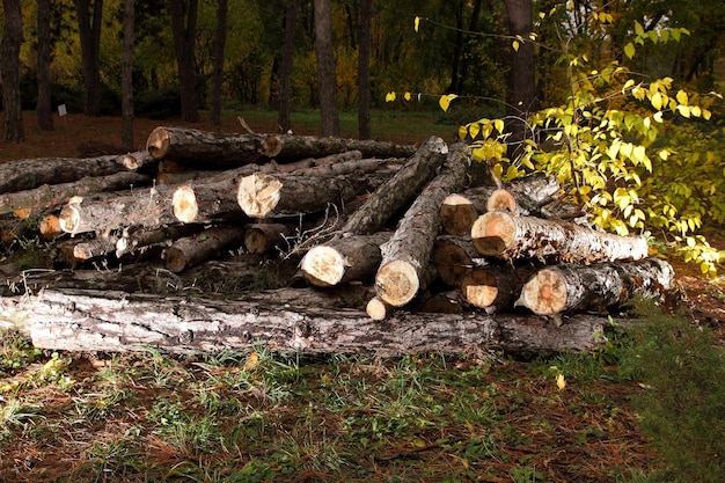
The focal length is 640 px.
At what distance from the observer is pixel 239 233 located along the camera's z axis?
668 cm

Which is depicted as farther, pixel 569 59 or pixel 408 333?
pixel 569 59

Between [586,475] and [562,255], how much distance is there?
270cm

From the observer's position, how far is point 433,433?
3836mm

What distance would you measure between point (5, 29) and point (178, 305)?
1302cm

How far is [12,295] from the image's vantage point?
538 cm

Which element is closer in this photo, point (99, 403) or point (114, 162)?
point (99, 403)

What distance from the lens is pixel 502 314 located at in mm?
5141

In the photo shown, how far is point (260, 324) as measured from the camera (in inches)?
187

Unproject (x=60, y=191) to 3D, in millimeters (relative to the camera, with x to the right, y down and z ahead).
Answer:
(-3475, -574, 7367)

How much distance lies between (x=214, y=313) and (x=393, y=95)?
254cm

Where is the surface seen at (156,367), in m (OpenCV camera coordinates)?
(-1.50, 0.92, 4.66)

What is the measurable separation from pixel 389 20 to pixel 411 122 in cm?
544

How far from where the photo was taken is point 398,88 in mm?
41250

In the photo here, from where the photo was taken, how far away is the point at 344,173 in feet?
26.2

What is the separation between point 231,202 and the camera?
6.21 m

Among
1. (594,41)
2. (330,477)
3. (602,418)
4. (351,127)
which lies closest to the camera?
(330,477)

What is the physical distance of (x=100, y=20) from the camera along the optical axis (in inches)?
938

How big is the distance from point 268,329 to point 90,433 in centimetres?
141

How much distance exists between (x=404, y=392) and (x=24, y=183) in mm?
5525

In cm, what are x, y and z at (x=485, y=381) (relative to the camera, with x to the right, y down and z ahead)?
(89, 101, 459)

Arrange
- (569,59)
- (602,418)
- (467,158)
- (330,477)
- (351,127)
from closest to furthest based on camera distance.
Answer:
(330,477)
(602,418)
(569,59)
(467,158)
(351,127)

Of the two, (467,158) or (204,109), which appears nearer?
(467,158)
